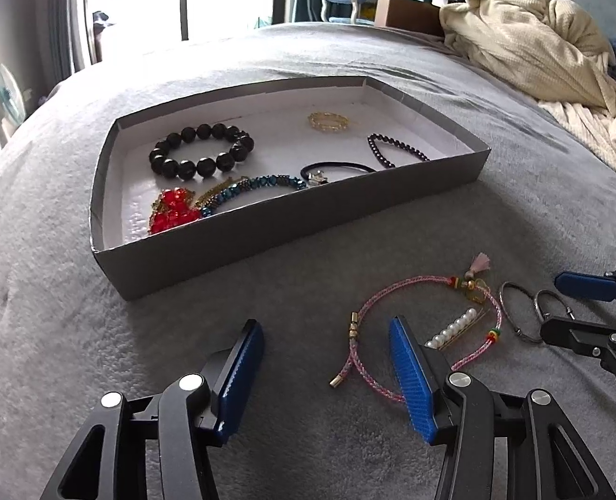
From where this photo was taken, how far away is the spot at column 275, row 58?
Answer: About 48.4 centimeters.
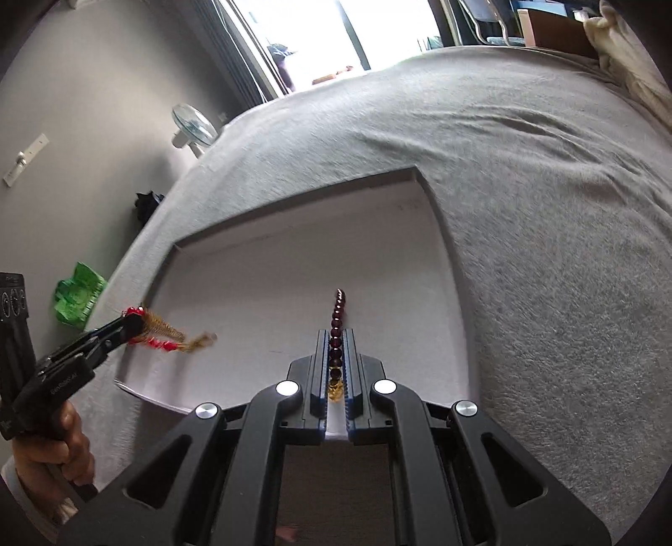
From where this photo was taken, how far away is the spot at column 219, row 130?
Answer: About 180.4 centimeters.
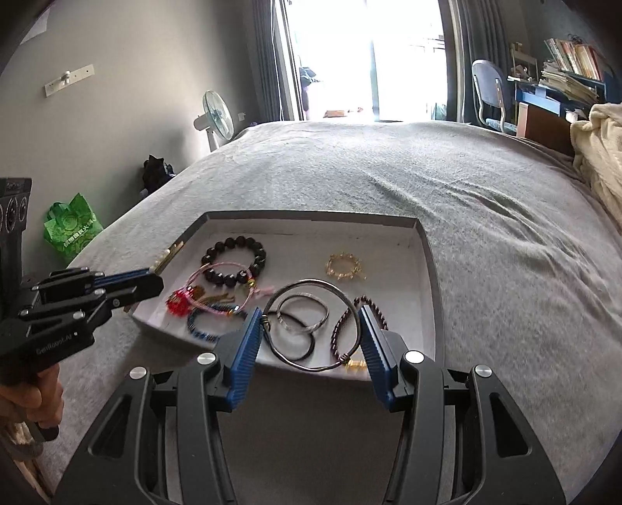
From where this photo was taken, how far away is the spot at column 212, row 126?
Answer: About 145.2 centimeters.
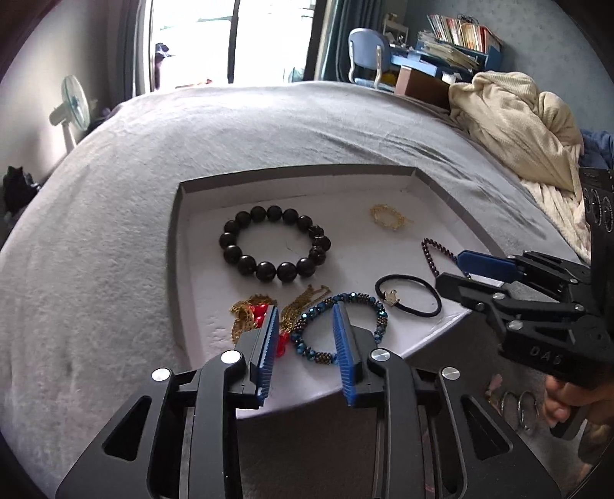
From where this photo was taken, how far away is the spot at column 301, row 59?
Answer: About 180.3 centimeters.
